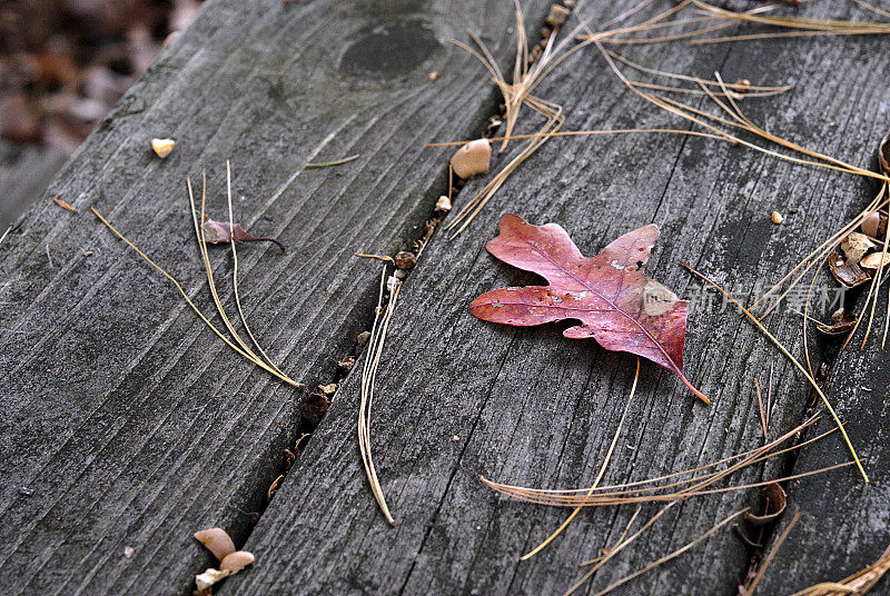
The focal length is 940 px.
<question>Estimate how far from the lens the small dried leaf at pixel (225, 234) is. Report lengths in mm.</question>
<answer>The depth is 342 millimetres.</answer>
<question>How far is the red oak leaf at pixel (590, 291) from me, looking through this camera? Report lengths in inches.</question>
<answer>It's 12.4 inches away.</answer>
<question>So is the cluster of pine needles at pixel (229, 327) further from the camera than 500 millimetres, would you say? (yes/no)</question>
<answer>No.</answer>
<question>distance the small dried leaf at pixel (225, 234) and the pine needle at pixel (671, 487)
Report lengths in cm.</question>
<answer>My estimate is 17.8 centimetres.</answer>
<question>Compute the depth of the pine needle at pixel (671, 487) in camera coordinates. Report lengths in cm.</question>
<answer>Roughly 28.6 centimetres.</answer>
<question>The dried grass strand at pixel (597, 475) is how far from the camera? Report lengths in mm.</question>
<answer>289 millimetres, roughly.</answer>
